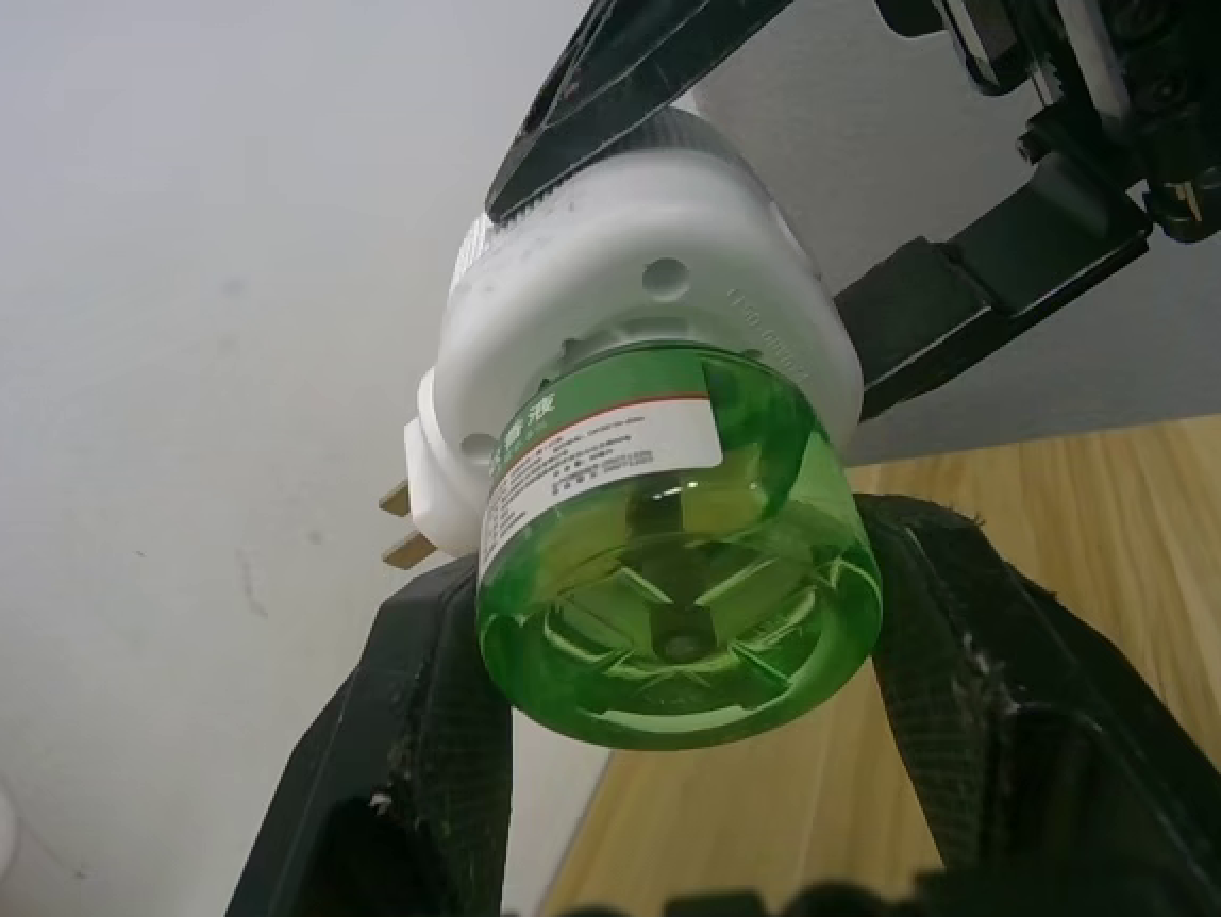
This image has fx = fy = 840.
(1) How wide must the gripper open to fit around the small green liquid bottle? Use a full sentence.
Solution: To fit around the small green liquid bottle, the fingers should spread 1.4 inches.
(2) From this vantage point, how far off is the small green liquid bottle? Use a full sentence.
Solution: From the viewpoint of this photo, the small green liquid bottle is 3.2 inches away.
